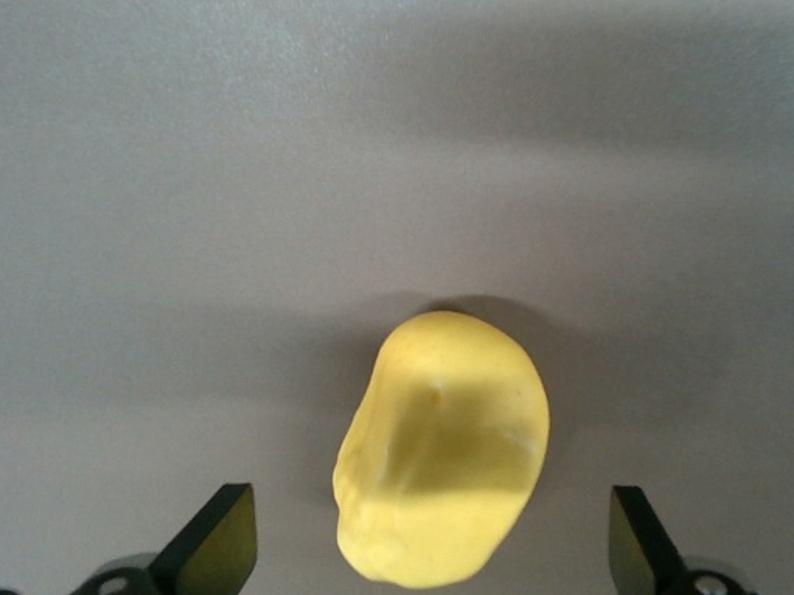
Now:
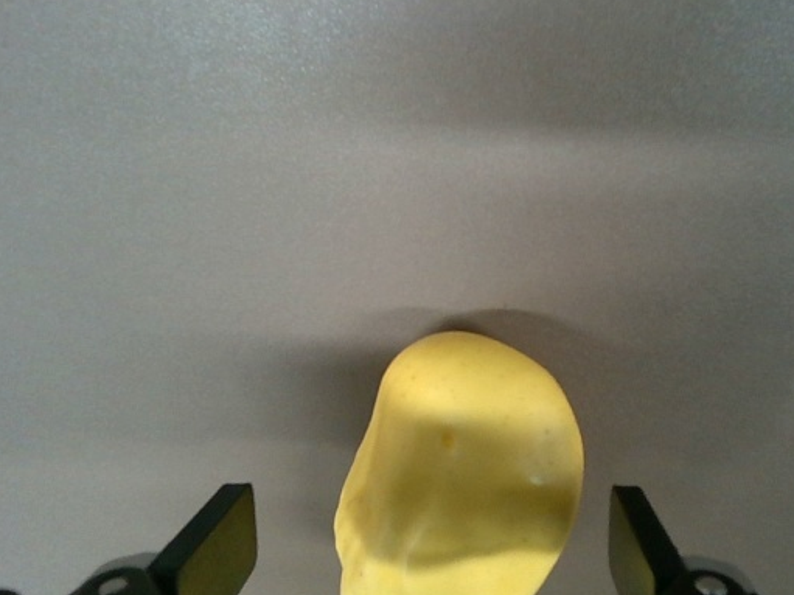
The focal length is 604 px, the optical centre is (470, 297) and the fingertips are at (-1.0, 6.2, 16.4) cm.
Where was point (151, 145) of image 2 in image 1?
[186, 144]
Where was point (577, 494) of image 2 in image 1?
[543, 447]
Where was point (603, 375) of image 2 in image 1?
[569, 351]
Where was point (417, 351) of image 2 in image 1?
[411, 326]
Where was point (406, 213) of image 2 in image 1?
[404, 210]
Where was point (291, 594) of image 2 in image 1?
[289, 555]
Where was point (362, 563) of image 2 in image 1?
[359, 504]
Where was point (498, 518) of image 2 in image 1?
[476, 465]
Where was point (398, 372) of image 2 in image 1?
[395, 342]
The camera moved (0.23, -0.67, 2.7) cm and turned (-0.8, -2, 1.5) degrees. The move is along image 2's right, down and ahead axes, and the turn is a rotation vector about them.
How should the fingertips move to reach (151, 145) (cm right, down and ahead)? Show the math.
In image 1: (186, 144)
Lens distortion: small
With the camera's turn undone = (186, 144) rotated by (0.8, 2, -1.5) degrees = (206, 145)
Parallax in x = 206 - 151 = 55 px
Pixels from centre = 206 - 470 = -264 px
Depth = (focal length · move right - pixels from centre · move ahead) / parallax = (604 · 0.23 - (-264) · 2.7) / 55 = (138.92 - (-712.8)) / 55 = 851.72 / 55 = 15.5 cm
Right of the camera = (x - centre x) · depth / focal length = (151 - 470) · 15.5 / 604 = -8.2 cm
Down from the camera = (y - centre y) · depth / focal length = (145 - 297) · 15.5 / 604 = -3.9 cm
Offset = (right, down, depth) - fingertips = (-8.2, -3.9, 15.5) - (-1.0, 6.2, 16.4) = (-7.2, -10.1, -0.9) cm
Between the fingers? no
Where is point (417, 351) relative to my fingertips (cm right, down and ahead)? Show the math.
In image 1: (411, 326)
Lens distortion: small
With the camera's turn undone = (411, 326) rotated by (0.8, 2, -1.5) degrees = (433, 319)
Parallax in y = 319 - 351 = -32 px
Pixels from centre = 319 - 297 = 22 px
Depth = (focal length · move down - pixels from centre · move ahead) / parallax = (604 · (-0.67) - 22 · 2.7) / (-32) = (-404.68 - 59.4) / (-32) = -464.08 / (-32) = 14.5 cm
Right of the camera = (x - centre x) · depth / focal length = (417 - 470) · 14.5 / 604 = -1.3 cm
Down from the camera = (y - centre y) · depth / focal length = (351 - 297) · 14.5 / 604 = 1.3 cm
Offset = (right, down, depth) - fingertips = (-1.3, 1.3, 14.5) - (-1.0, 6.2, 16.4) = (-0.3, -4.9, -1.9) cm
Between the fingers? no
